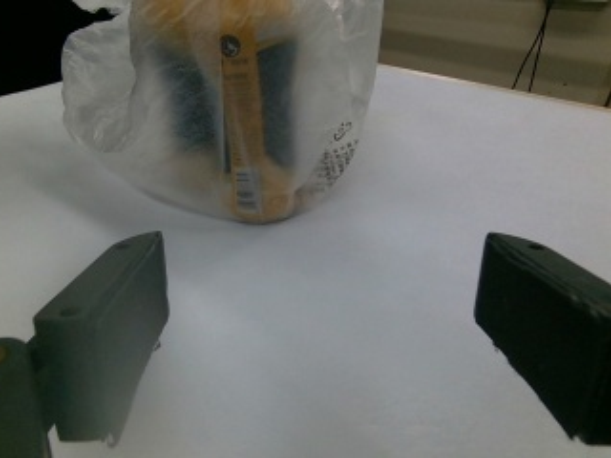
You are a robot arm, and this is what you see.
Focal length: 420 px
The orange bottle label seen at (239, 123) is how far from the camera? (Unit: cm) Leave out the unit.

23.3

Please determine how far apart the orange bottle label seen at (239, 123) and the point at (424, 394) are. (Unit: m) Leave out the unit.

0.166

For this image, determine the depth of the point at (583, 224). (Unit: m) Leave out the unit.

0.268

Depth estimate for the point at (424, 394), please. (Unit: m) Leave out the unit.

0.179

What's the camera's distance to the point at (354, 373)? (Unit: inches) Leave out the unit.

7.4

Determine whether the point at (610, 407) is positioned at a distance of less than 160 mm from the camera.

Yes

